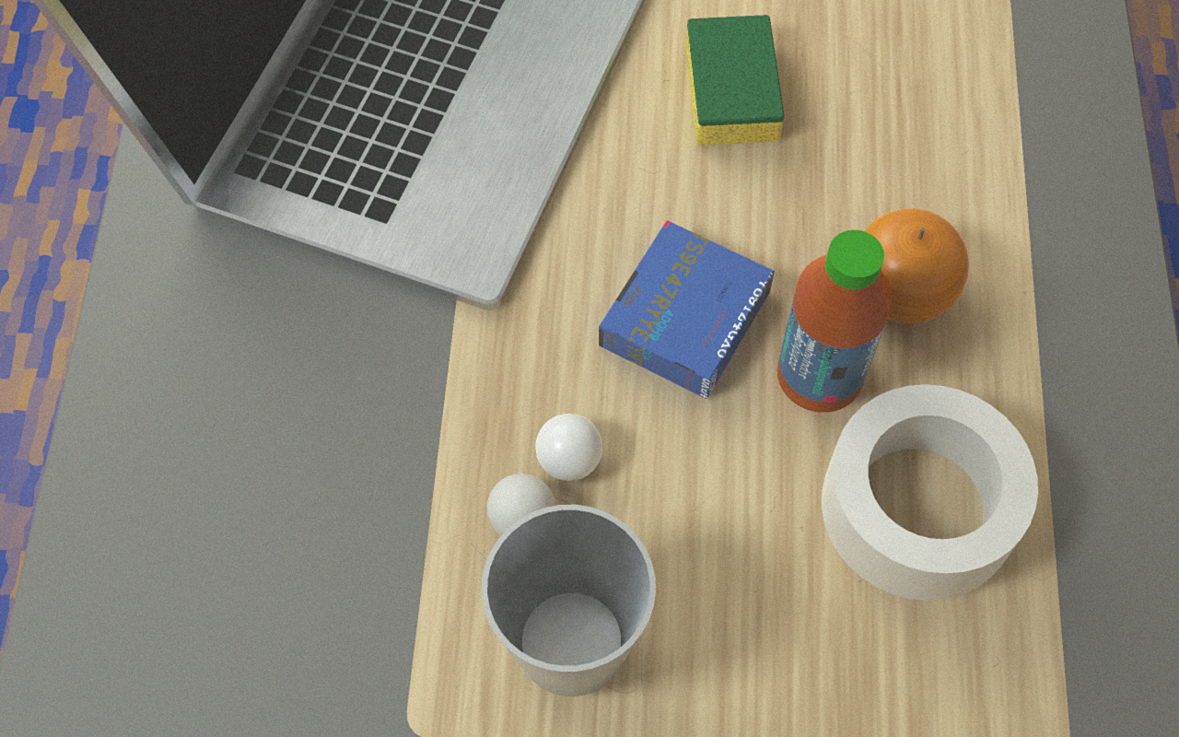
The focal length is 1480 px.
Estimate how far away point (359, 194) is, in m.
0.969
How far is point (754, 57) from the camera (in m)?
0.999
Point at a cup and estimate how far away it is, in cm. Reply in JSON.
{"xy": [568, 596], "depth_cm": 85.4}
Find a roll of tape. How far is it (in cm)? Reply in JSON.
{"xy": [953, 438], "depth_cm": 87.4}
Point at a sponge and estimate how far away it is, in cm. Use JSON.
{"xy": [733, 80], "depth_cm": 99.0}
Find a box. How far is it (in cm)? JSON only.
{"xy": [685, 309], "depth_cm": 91.3}
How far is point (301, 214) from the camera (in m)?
0.964
